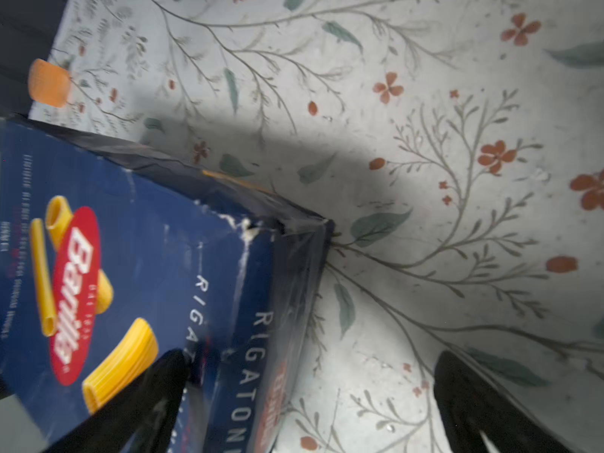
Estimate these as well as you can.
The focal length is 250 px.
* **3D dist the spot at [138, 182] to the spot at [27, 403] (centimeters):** 16.0
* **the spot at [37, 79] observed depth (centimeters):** 26.0
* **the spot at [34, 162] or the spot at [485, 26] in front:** spot at [485, 26]
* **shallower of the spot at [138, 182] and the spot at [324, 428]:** spot at [138, 182]
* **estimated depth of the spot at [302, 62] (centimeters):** 14.8
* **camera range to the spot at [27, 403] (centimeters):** 15.7
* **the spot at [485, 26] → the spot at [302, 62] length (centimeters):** 9.1
